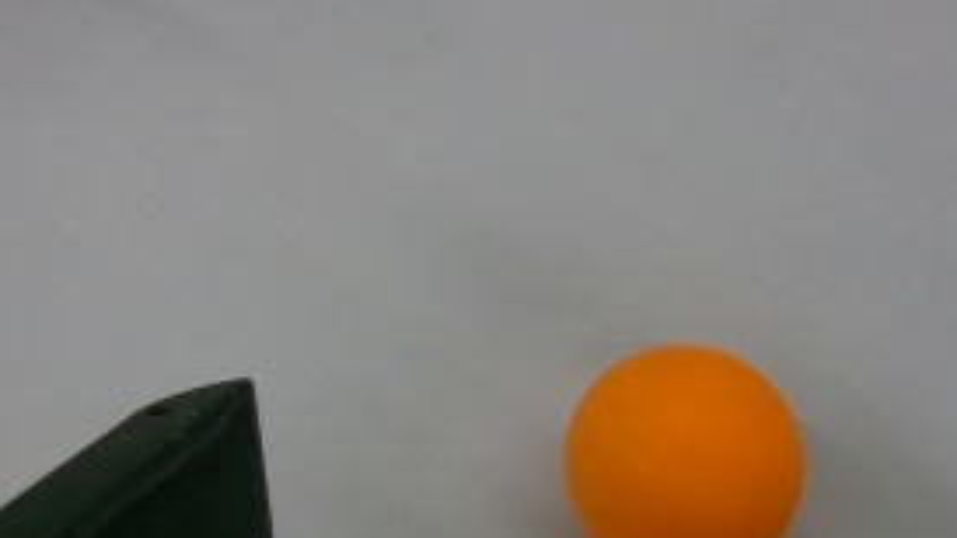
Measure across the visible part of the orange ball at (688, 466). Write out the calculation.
Real span ≈ 3.8 cm
Edge pixels: (564, 466), (801, 466)
Span in pixels = 801 - 564 = 237 px
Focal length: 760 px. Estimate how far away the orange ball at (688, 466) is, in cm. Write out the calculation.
Depth = focal length × real span / span in pixels = 760 × 3.8 / 237 = 12.2 cm
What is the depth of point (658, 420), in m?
0.115
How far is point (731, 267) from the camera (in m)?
0.173
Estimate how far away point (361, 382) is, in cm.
15.7
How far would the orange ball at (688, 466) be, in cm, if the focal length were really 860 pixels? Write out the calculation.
Depth = focal length × real span / span in pixels = 860 × 3.8 / 237 = 13.8 cm
